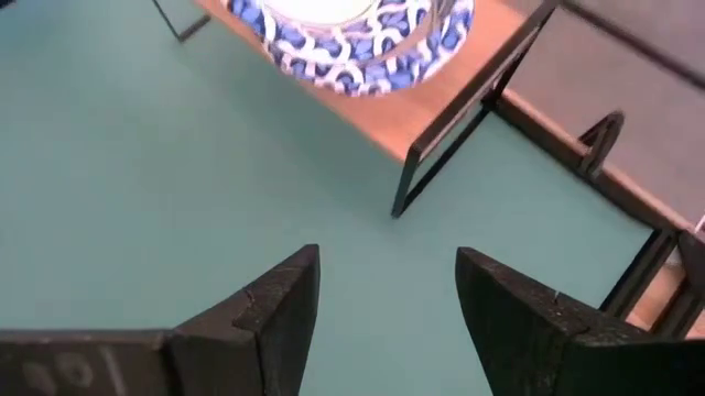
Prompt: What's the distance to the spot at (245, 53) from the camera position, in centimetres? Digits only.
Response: 49.9

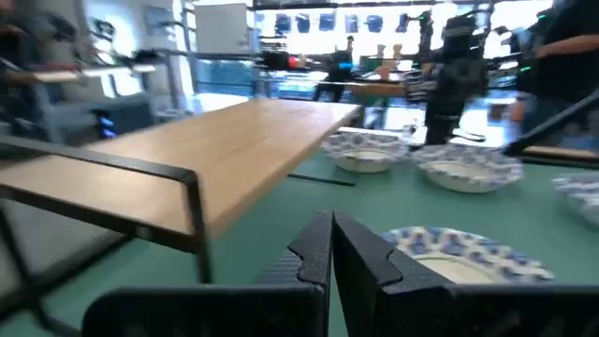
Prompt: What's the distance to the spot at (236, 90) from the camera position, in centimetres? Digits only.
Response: 346.7

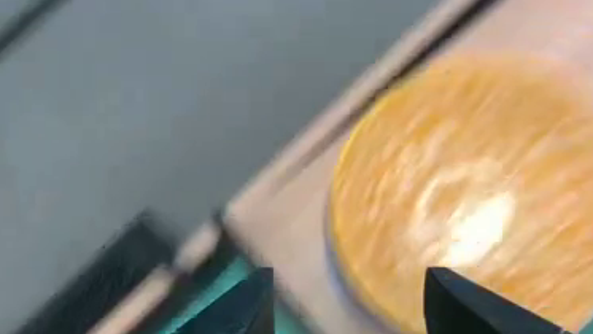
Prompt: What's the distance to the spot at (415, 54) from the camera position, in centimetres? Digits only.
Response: 53.1

